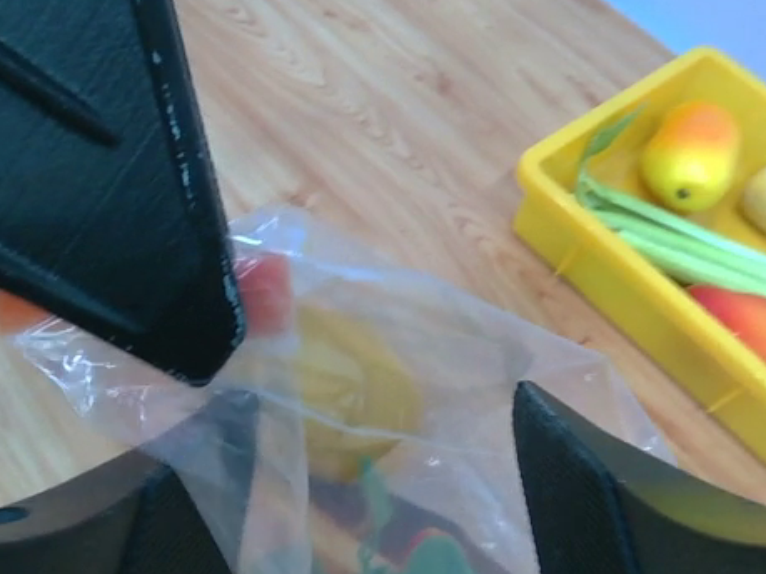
The yellow fruit located at [688, 162] sits 43.9 centimetres from the camera.
The side-to-side move that centers the gripper on the yellow fruit located at [688, 162] is 20.5 centimetres right.
